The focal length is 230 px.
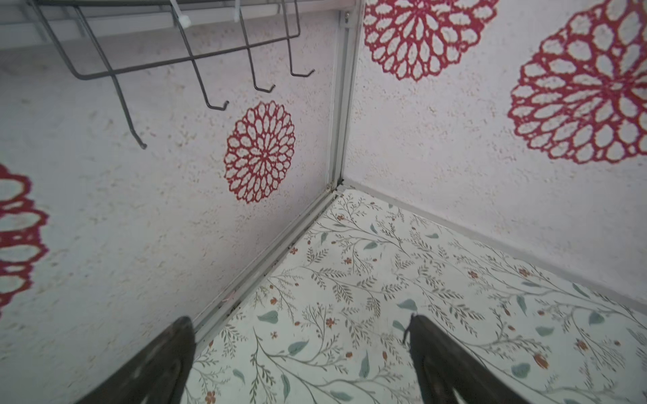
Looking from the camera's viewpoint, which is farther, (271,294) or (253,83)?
(271,294)

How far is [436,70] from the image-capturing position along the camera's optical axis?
40.5 centimetres

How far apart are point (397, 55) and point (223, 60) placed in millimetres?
328

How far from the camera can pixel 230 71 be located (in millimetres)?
291

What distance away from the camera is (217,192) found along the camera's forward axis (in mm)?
345

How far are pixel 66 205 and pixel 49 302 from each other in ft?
0.33

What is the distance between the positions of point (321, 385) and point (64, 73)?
401mm

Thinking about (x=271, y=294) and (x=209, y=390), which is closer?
(x=209, y=390)

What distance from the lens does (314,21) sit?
379 mm

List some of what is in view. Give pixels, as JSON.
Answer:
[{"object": "wire hook rack", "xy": [192, 59]}]

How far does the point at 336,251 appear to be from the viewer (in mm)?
447

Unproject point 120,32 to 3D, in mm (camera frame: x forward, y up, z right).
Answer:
(170, 118, -137)

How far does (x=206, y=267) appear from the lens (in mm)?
382

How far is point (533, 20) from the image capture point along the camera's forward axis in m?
0.31

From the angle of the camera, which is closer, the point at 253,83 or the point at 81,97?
the point at 81,97

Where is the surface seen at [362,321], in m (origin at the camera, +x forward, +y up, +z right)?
(0.353, -0.176, 0.092)

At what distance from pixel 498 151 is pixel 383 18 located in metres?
0.30

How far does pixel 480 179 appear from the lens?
0.45 meters
